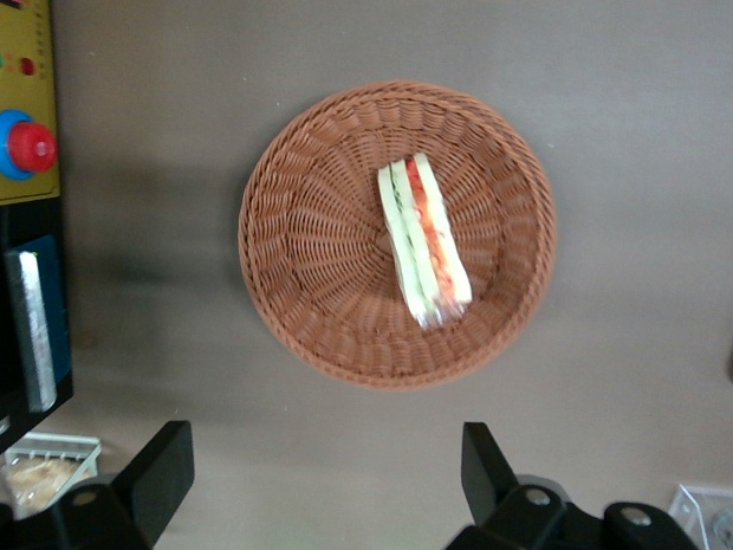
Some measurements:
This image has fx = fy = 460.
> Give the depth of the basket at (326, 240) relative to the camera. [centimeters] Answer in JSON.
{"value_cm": 46.7}
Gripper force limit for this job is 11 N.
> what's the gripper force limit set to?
11 N
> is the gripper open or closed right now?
It's open, with a wide gap between the two black fingers.
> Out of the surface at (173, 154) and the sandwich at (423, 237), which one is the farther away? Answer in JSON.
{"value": "surface at (173, 154)"}
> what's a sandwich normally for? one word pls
Eating
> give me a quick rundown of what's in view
A round woven basket with a wrapped sandwich in it sits on a plain grey surface. On the left there's a yellow panel with a red button on a blue base, and a small white container below it. Black gripper fingers show at the bottom edge.
